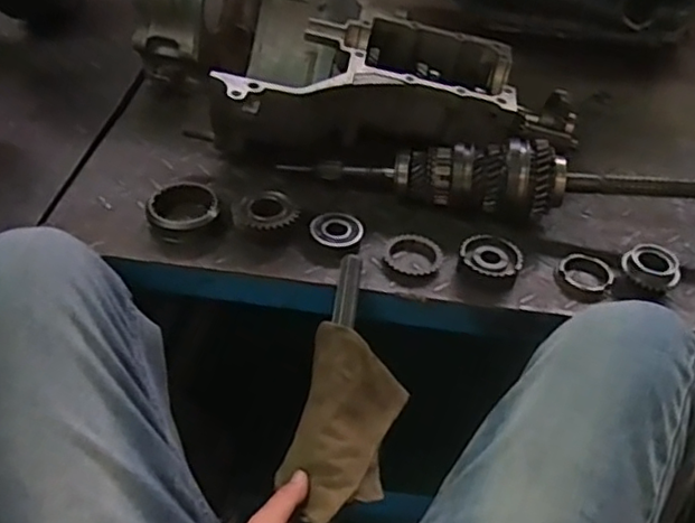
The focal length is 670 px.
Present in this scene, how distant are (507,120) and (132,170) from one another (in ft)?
1.271

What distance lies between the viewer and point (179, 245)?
2.110 feet

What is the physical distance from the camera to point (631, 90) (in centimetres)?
94.5

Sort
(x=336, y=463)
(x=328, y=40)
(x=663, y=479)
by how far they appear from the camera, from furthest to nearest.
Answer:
(x=328, y=40) > (x=336, y=463) > (x=663, y=479)

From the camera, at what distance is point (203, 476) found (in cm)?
79.2

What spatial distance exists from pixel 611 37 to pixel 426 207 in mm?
535

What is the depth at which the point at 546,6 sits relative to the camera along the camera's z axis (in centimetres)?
91.9

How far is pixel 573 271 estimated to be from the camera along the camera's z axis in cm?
63.0

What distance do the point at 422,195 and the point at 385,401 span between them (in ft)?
0.735

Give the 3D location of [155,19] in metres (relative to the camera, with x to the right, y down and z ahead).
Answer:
(-0.225, -0.282, 0.788)

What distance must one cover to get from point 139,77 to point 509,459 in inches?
24.95

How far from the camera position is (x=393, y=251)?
0.640 meters

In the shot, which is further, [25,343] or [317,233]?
[317,233]

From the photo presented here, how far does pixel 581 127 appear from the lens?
862 millimetres

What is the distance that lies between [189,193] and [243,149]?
93mm

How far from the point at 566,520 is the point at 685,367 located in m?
0.151

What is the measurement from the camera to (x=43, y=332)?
486 mm

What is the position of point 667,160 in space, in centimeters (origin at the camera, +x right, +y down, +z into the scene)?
(38.3, -12.0, 79.8)

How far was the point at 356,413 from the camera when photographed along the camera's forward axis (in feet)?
1.824

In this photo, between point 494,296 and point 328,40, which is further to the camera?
point 328,40

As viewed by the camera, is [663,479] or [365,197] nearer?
[663,479]

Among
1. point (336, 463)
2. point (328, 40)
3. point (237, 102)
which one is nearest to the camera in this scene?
point (336, 463)

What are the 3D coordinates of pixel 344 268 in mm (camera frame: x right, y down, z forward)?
(-3, 6, 590)
